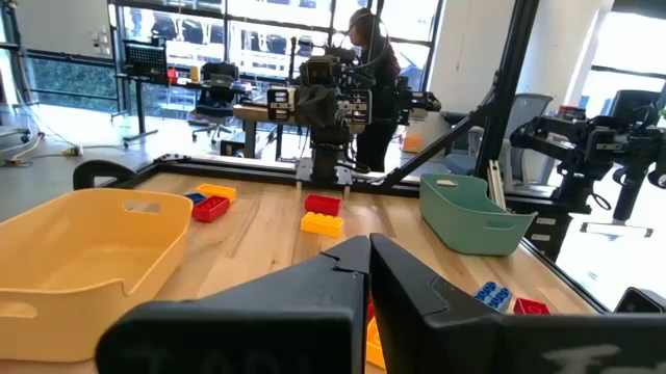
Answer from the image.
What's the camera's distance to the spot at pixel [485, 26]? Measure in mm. 4270 mm
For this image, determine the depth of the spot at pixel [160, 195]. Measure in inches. 16.7 in
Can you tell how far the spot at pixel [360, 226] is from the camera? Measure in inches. 23.5 in
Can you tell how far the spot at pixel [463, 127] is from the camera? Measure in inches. 29.2 in
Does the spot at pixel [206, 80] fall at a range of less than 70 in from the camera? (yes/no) No
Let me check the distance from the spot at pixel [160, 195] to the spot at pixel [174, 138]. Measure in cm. 403.9 cm
